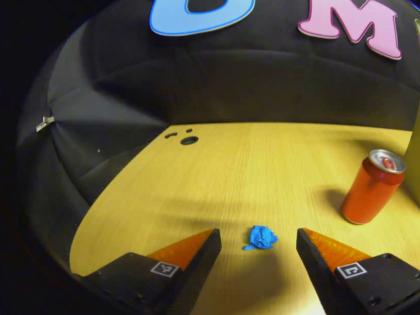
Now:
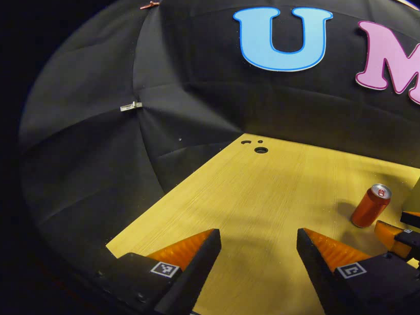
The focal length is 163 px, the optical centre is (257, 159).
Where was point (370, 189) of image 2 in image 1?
[369, 160]
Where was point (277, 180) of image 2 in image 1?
[215, 177]
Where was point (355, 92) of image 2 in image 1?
[299, 43]
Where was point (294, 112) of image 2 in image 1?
[221, 82]
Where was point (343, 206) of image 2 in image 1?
[326, 195]
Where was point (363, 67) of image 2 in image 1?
[306, 16]
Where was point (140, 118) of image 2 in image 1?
[54, 135]
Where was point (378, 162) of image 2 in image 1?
[344, 128]
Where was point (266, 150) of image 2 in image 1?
[196, 139]
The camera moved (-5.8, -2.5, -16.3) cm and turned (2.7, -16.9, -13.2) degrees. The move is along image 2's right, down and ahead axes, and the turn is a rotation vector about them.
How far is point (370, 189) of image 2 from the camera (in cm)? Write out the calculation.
Same point in image 1: (369, 160)
Lens distortion: too large to triangulate
Depth by eye ≈ 28.5 cm
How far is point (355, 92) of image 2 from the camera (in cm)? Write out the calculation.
Same point in image 1: (299, 43)
Lens distortion: too large to triangulate
Depth by eye ≈ 43.4 cm
